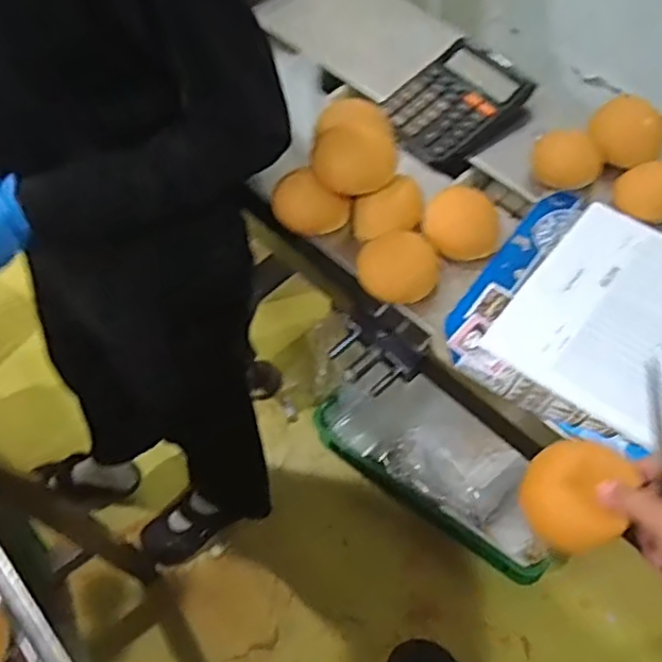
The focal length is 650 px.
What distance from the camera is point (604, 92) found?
173.7 centimetres

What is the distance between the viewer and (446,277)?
64.3 centimetres

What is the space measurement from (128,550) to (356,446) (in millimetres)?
511

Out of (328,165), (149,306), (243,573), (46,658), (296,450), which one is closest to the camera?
(46,658)

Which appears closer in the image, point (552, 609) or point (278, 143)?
point (278, 143)

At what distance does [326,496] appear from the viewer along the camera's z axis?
1413mm

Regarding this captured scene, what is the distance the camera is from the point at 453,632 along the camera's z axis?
4.186ft

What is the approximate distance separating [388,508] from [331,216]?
0.87 meters

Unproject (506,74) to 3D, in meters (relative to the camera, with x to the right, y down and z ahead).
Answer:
(0.203, -0.289, 0.752)

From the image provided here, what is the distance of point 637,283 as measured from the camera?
58.5 centimetres

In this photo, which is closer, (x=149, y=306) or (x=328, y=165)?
(x=328, y=165)

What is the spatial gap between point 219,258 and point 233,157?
21.9cm

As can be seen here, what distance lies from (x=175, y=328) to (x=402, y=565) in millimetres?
781

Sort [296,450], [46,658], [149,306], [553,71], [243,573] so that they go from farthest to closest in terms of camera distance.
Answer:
[553,71]
[296,450]
[243,573]
[149,306]
[46,658]

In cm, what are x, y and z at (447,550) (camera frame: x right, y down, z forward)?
(25.3, 47.8, 133.8)

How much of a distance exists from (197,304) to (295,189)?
23.4 centimetres

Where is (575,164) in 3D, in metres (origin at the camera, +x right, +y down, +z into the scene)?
(0.263, -0.177, 0.686)

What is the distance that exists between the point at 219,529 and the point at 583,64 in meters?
1.50

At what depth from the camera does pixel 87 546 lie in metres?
1.21

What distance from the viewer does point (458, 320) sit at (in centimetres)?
61.3

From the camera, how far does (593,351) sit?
564 mm

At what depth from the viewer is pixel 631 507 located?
378 mm
